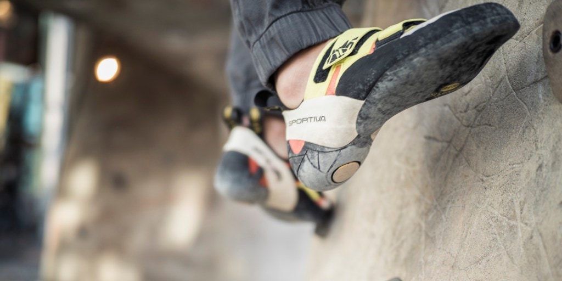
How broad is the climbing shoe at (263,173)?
7.5 cm

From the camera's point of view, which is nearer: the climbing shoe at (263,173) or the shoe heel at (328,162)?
The shoe heel

